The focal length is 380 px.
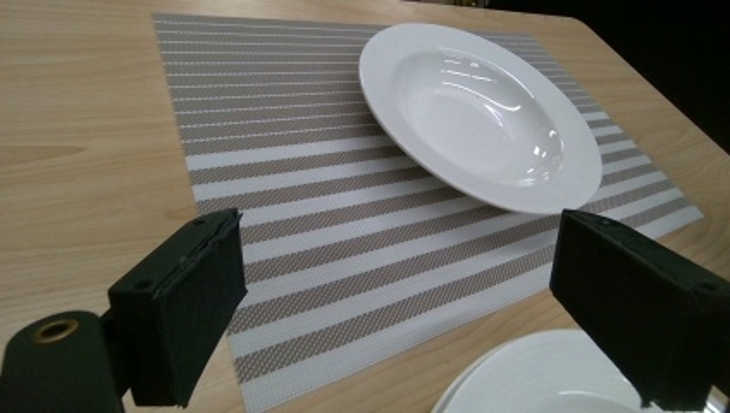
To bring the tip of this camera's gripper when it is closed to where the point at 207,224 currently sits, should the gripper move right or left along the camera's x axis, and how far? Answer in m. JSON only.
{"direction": "left", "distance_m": 0.044}

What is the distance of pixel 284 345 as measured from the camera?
0.183m

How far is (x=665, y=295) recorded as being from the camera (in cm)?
6.4

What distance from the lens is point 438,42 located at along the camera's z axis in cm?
33.7

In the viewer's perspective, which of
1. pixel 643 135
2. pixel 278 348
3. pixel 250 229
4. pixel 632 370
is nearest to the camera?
pixel 632 370

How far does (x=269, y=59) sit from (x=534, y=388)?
287mm

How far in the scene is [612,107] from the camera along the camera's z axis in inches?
17.84

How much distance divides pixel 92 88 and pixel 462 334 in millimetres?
272

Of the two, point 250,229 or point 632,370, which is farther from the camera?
point 250,229

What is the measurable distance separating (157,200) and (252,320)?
0.281 feet

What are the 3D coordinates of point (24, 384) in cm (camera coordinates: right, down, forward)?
(-4.4, 2.3, 4.8)

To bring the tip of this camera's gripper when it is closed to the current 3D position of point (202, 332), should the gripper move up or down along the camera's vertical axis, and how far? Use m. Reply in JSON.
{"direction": "down", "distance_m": 0.017}

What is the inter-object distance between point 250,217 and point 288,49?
0.174m

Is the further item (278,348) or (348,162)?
(348,162)

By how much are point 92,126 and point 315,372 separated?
0.189 m

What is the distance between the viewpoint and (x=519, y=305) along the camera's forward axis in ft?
0.794

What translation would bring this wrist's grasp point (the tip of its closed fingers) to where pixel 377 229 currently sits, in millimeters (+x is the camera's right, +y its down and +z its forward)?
(-1, 7, 126)

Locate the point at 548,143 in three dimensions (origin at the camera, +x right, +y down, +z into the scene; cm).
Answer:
(15.8, -5.4, 32.1)

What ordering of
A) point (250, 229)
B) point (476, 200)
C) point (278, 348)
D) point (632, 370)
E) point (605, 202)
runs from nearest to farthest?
point (632, 370) → point (278, 348) → point (250, 229) → point (476, 200) → point (605, 202)

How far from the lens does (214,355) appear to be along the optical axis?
17.1 cm

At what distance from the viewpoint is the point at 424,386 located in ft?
0.633

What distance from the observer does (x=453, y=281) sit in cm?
23.6

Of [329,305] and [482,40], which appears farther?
[482,40]

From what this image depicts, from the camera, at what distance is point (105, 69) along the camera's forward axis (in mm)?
243

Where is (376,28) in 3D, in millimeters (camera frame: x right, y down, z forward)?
(11, -184, 384)

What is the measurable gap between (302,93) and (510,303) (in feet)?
0.701

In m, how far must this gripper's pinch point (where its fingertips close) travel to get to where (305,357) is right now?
0.103
